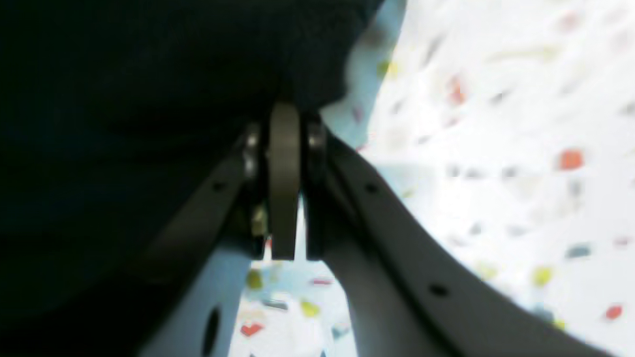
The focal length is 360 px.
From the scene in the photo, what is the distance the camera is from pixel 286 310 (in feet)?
0.707

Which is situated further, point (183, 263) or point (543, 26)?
point (543, 26)

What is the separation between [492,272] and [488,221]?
1.08 inches

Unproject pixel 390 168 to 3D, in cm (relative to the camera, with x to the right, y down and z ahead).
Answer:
(3.8, -0.6, 19.2)

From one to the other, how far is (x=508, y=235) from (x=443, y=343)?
0.526ft

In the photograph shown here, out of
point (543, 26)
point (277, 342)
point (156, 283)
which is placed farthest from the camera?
point (277, 342)

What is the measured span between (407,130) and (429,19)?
0.180 ft

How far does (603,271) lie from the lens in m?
0.187

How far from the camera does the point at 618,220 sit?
0.182m

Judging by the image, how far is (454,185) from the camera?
189 mm

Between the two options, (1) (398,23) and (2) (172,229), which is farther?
(1) (398,23)

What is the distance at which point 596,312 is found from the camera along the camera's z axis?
0.191 meters

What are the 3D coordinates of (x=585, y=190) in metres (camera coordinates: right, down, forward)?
(0.128, 0.006, 0.181)

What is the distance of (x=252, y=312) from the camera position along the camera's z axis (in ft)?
0.718

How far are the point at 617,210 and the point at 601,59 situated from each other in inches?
2.83

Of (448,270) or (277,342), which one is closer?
(448,270)

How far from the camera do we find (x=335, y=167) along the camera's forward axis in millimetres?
92

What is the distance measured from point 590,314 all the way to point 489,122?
110 millimetres

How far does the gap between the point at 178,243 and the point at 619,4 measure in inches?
8.17

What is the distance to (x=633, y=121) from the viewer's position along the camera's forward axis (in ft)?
0.564

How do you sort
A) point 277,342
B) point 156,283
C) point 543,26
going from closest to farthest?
point 156,283, point 543,26, point 277,342

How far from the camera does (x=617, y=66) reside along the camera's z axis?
0.552ft

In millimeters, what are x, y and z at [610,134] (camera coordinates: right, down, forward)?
(136, -21, 174)
